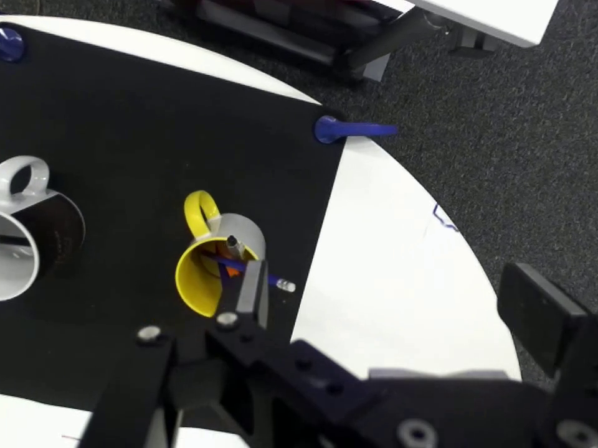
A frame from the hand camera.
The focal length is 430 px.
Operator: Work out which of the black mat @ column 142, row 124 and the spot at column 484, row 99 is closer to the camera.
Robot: It's the black mat @ column 142, row 124.
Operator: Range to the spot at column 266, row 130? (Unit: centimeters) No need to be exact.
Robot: It's about 46 centimeters away.
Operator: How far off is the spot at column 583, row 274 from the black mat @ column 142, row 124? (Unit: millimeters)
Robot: approx 1429 millimeters
